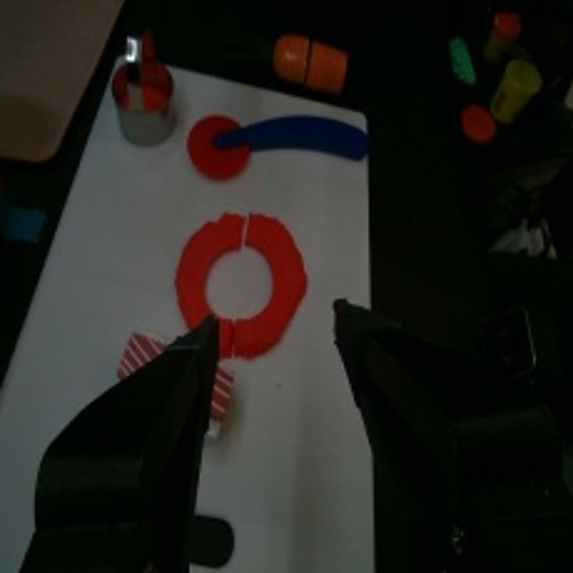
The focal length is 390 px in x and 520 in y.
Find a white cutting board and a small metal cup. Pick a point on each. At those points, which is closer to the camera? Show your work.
White cutting board: at (290, 467), depth ≈ 25.5 cm
Small metal cup: at (145, 113), depth ≈ 30.7 cm
Compare the depths: 25.5 < 30.7
Closer: white cutting board
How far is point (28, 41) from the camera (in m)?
0.35
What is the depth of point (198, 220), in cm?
31.1
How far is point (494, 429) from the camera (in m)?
0.07
